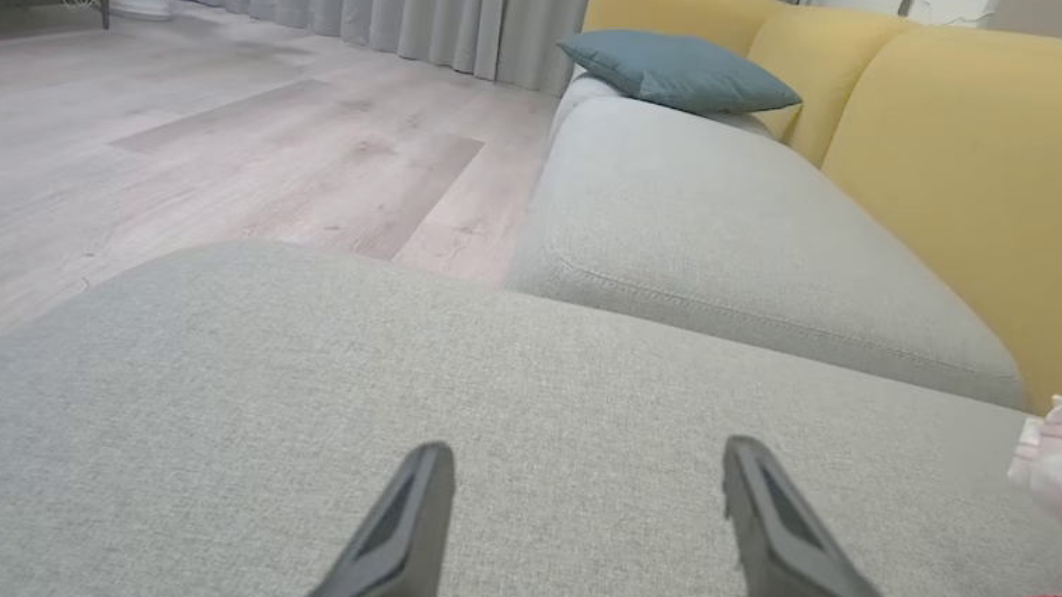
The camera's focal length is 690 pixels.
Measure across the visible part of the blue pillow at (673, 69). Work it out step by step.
Actual size: about 64.6 cm
Edge pixels: (562, 41), (801, 102)
Size in the image = sqrt((801 - 562)^2 + (102 - 41)^2) = 247 px
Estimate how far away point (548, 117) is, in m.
3.017
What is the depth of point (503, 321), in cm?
43.3
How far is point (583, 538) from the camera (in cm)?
27.5
